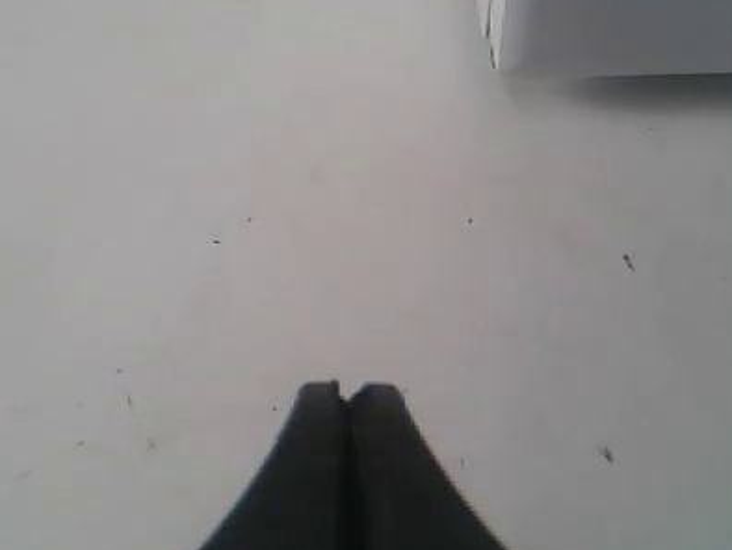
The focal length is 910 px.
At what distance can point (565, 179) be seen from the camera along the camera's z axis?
339 mm

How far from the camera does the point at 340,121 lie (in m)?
0.366

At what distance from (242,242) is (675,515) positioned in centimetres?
15.9

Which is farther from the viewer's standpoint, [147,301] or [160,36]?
[160,36]

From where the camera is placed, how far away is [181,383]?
0.273 metres

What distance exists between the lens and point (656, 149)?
351 mm

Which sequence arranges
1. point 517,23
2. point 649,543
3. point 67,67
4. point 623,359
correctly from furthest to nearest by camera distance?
1. point 67,67
2. point 517,23
3. point 623,359
4. point 649,543

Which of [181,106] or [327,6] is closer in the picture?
[181,106]

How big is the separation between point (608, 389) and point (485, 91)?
15.5 cm

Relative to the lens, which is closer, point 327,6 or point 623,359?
point 623,359

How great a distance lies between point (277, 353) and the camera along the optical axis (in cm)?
28.1

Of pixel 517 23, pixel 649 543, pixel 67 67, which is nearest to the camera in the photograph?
pixel 649 543

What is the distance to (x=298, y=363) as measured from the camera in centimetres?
27.8

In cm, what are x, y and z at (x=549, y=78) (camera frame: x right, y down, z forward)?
(7.8, -8.3, 38.5)

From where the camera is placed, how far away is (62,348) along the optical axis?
28.2 centimetres

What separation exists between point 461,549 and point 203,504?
17.6 centimetres

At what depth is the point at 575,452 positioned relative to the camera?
25.7 cm

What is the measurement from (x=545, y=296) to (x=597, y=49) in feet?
0.350

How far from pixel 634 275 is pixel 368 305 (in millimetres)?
88

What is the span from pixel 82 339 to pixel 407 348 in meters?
0.101

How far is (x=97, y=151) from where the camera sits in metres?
0.352

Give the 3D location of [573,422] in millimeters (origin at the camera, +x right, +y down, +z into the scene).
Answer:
(58, 41, 264)

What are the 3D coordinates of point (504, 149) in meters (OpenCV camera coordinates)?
(0.053, -0.048, 0.352)
